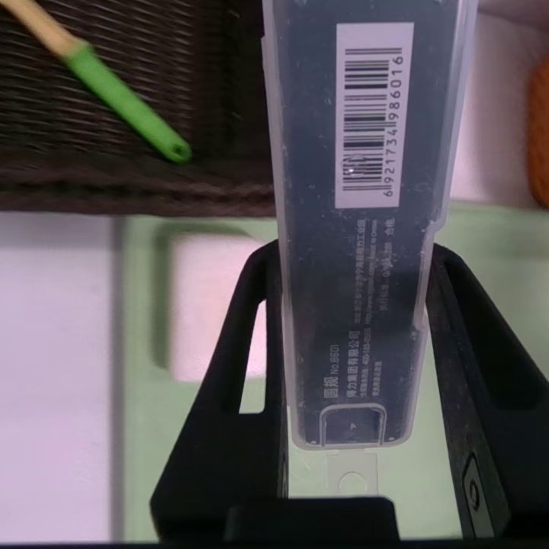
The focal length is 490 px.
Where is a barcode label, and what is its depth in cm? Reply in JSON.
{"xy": [372, 43], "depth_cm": 8.3}
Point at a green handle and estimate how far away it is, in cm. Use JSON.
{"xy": [84, 63], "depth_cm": 26.9}
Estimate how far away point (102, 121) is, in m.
0.285
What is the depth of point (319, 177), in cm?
9.7
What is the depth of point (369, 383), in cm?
13.2
